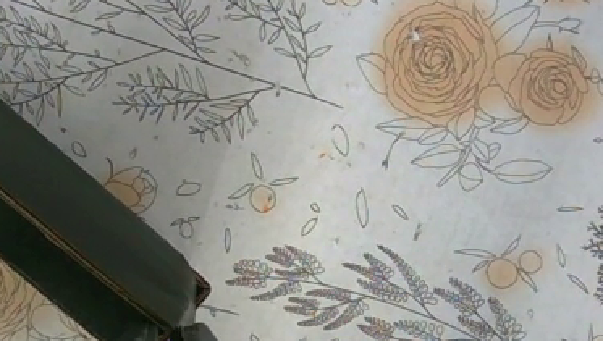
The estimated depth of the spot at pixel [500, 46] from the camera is 26 cm.
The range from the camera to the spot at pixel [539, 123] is 27 cm.
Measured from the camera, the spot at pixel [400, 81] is 26 cm away.
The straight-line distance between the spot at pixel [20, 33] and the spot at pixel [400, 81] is 13 cm.
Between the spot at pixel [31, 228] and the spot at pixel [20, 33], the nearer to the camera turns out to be the spot at pixel [31, 228].
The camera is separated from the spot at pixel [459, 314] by 26 cm.
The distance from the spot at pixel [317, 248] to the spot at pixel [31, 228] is 12 cm.
